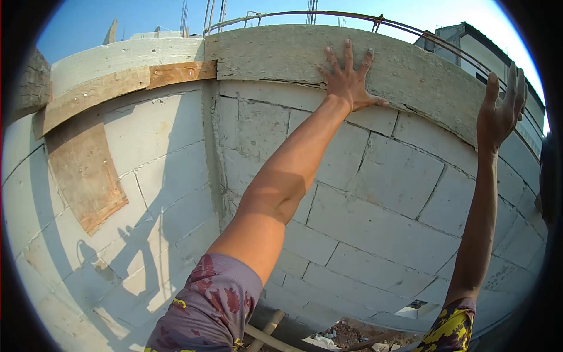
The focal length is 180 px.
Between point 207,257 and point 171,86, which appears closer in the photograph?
point 207,257

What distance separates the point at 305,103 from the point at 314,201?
318 mm

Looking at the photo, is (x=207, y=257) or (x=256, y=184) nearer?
(x=207, y=257)

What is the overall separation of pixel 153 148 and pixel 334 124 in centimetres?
54.4

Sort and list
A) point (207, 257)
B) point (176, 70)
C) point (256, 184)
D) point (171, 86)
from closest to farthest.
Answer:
point (207, 257) < point (256, 184) < point (176, 70) < point (171, 86)

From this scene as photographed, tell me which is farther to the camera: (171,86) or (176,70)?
(171,86)

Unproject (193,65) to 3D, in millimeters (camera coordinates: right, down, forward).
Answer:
(-266, -349, 433)

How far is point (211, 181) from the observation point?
788 mm

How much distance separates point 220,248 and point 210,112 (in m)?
0.607

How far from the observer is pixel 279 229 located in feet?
0.692

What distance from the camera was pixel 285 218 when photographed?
239 mm

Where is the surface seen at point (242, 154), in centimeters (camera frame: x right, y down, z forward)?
(-14.2, -8.9, 67.9)

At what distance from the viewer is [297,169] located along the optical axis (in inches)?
9.50

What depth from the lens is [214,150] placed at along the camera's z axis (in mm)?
726

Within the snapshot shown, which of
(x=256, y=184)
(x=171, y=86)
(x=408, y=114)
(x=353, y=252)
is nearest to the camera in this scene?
(x=256, y=184)

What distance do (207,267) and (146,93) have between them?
0.531 meters

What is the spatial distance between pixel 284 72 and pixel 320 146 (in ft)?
0.908

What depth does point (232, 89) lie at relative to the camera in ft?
1.847

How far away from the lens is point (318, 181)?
568mm

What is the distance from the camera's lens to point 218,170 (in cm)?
77.2

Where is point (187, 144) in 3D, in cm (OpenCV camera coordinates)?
(-34.3, -12.6, 60.9)

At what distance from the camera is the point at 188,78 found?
0.441 metres

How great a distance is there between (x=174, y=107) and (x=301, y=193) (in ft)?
1.707
